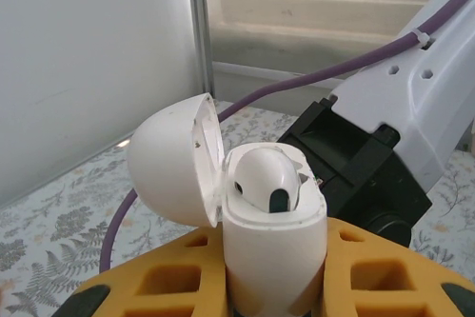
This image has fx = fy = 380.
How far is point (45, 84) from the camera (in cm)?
69.0
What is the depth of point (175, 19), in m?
0.947
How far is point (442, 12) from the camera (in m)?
0.202
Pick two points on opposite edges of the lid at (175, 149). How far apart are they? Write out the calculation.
Physical span ≈ 2.4 cm
Endpoints: (175, 104), (175, 221)
Span in pixels = 221 − 104 = 117 px
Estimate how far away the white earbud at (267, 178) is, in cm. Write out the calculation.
Physical span ≈ 1.3 cm
Endpoints: (237, 163), (298, 194)
Span in pixels = √((298 − 237)² + (194 − 163)²) = 68 px
Distance from the camera = focal length × physical span ÷ span in pixels = 380 × 1.3 ÷ 68 = 7.3 cm
